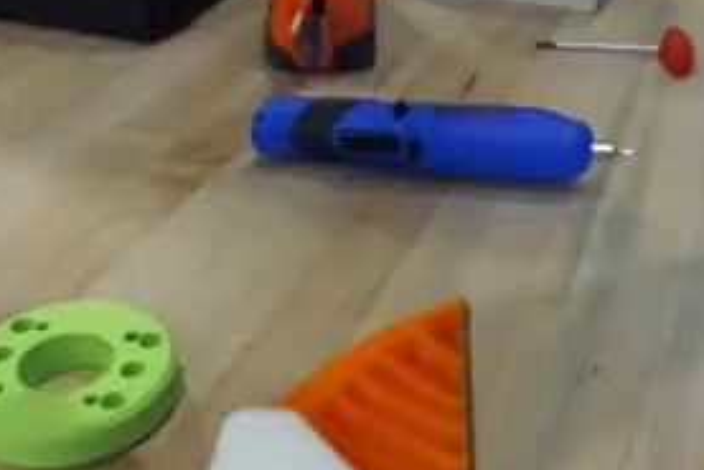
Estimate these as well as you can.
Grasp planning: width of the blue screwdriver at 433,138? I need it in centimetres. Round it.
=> 4 cm
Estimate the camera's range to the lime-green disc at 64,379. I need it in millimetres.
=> 403 mm
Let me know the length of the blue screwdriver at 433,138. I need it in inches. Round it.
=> 10 in
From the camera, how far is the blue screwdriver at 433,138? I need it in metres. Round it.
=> 0.54 m
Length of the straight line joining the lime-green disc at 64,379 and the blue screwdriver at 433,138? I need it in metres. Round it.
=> 0.24 m
